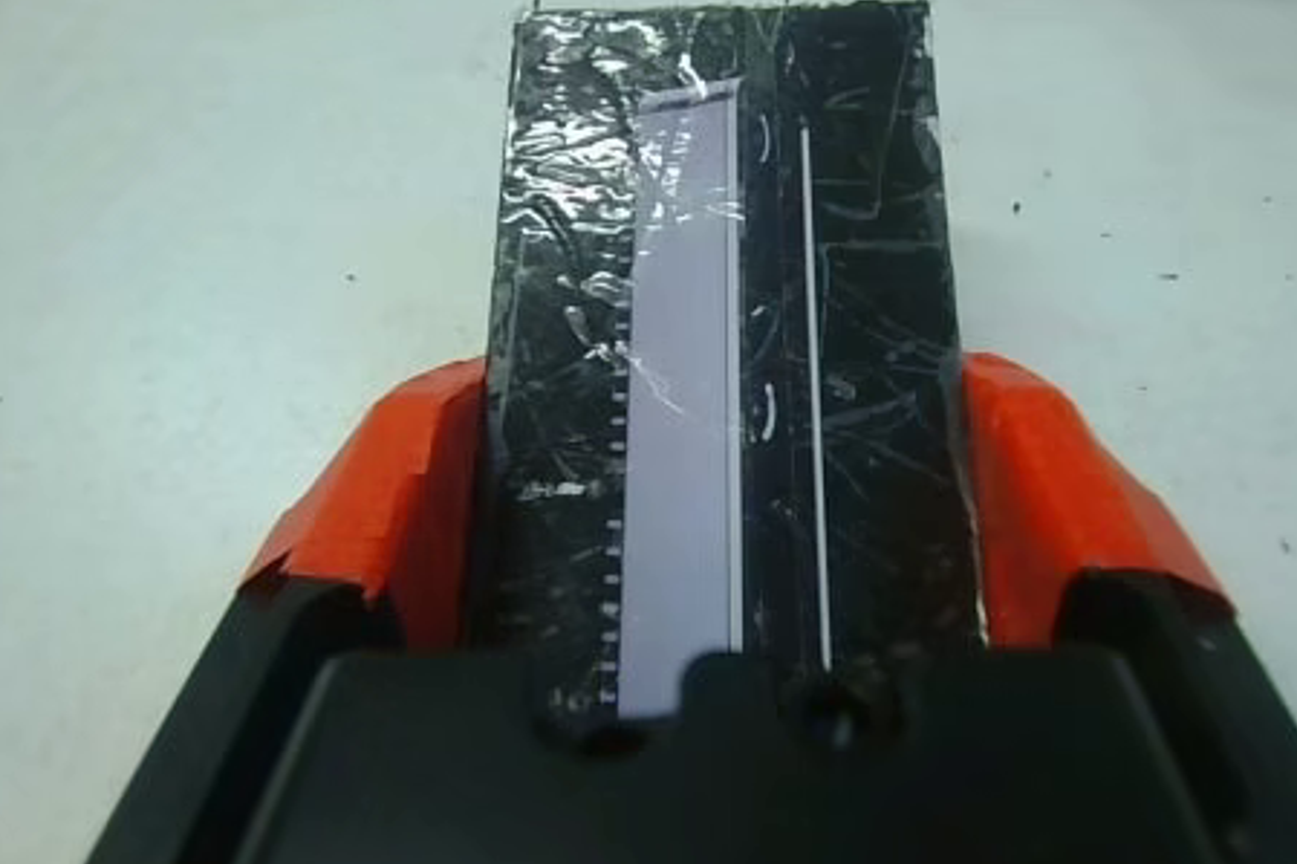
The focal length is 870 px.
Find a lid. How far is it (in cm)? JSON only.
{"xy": [717, 316], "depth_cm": 11.6}
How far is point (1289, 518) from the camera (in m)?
0.153
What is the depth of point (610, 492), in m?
0.108
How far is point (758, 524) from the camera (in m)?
0.106
